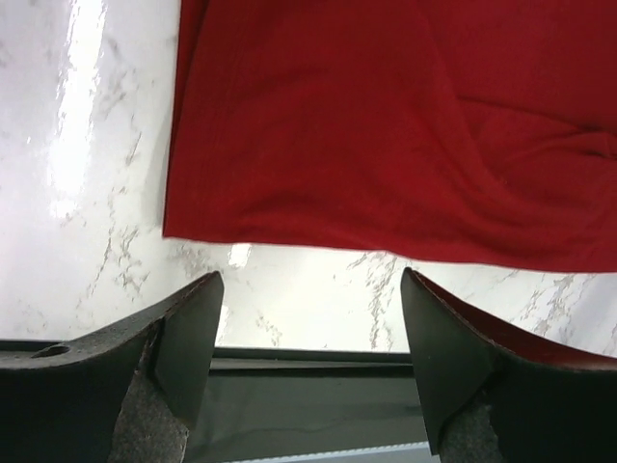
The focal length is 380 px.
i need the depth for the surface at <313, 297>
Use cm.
approximately 31.7 centimeters
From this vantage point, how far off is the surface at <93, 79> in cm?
approximately 19.4 centimeters
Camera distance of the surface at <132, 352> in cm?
approximately 7.6 centimeters
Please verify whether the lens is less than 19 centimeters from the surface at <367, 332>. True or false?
false
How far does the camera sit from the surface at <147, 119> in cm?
approximately 21.2 centimeters
